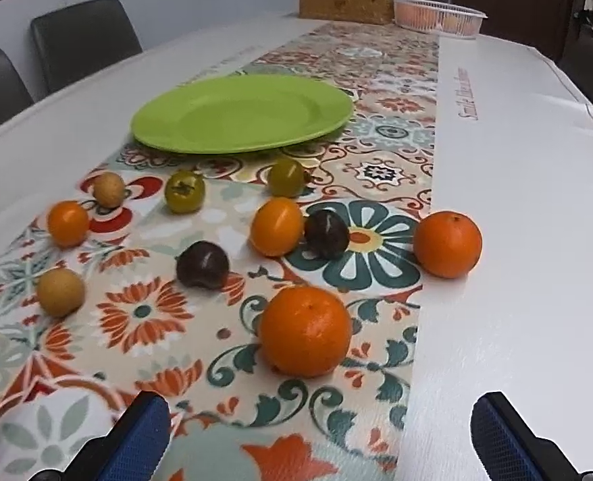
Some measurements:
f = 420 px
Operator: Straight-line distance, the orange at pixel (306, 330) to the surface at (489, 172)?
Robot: around 255 millimetres
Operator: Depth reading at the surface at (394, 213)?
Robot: around 279 millimetres
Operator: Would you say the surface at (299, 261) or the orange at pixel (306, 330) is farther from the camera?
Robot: the surface at (299, 261)
